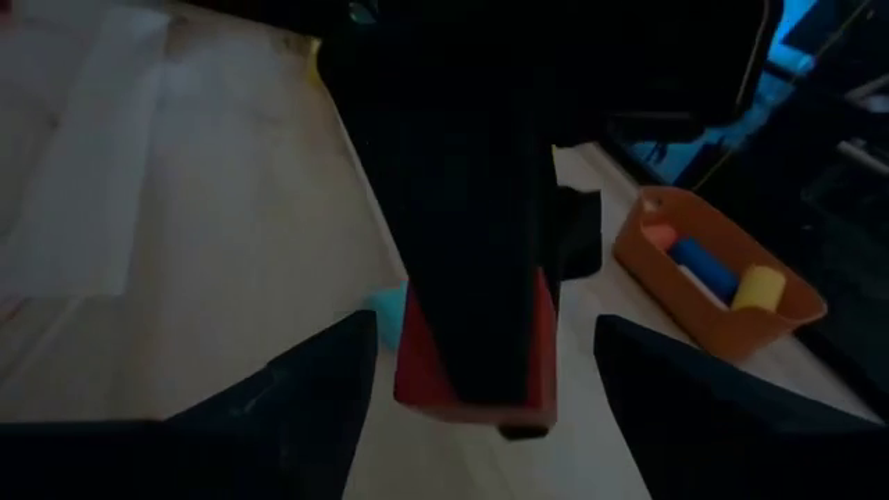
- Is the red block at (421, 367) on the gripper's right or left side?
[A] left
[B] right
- [A]
